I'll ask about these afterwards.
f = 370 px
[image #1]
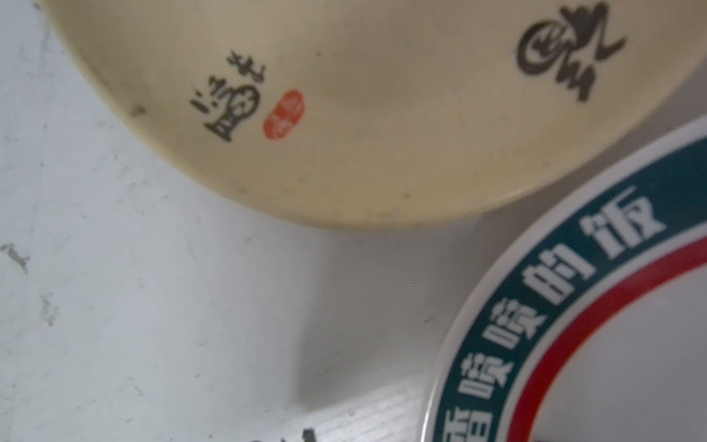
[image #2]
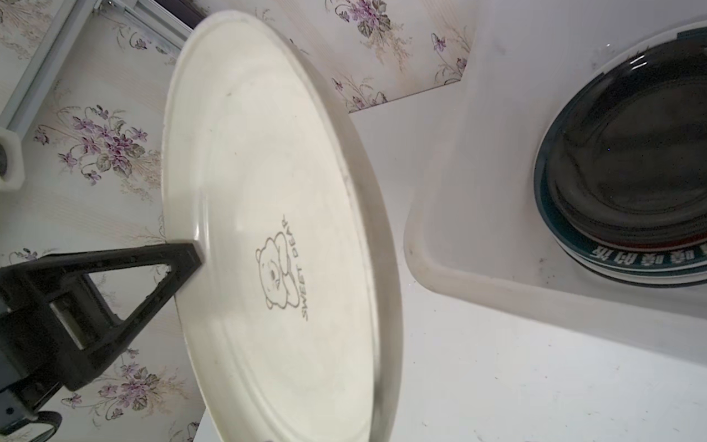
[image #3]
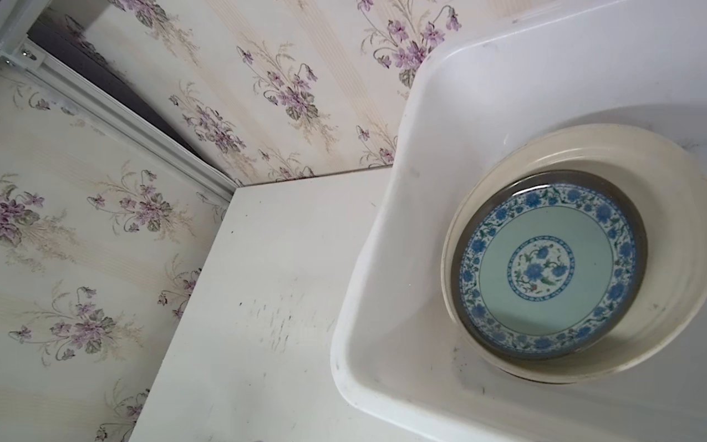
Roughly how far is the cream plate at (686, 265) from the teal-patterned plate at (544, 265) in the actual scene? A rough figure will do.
4 inches
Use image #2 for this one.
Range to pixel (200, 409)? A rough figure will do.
29 inches
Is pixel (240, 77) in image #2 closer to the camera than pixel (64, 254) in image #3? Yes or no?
yes
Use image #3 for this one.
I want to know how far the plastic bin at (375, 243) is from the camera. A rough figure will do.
12 inches
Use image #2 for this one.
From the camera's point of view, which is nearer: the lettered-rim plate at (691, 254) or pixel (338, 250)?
pixel (338, 250)
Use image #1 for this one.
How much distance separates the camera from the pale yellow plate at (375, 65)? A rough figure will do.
3 inches
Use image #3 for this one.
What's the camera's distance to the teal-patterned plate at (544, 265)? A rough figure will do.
11 inches
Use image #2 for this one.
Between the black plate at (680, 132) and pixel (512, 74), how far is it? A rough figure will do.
5 inches
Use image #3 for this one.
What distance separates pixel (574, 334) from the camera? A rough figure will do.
10 inches
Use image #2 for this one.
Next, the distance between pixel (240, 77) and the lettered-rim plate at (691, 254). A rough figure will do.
10 inches
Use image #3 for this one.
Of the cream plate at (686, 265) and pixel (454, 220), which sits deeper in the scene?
pixel (454, 220)
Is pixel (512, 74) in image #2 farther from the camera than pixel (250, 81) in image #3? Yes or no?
no
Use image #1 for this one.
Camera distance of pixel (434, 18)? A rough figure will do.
3 inches
